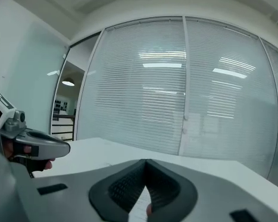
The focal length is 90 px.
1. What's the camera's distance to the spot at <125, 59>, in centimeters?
approximately 86.3 cm
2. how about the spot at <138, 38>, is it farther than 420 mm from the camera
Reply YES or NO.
YES
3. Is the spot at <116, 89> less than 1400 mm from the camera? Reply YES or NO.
YES
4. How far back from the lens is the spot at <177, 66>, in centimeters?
approximately 67.6 cm
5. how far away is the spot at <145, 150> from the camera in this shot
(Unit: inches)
approximately 25.0 in
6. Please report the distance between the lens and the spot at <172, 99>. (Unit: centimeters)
approximately 65.0 cm
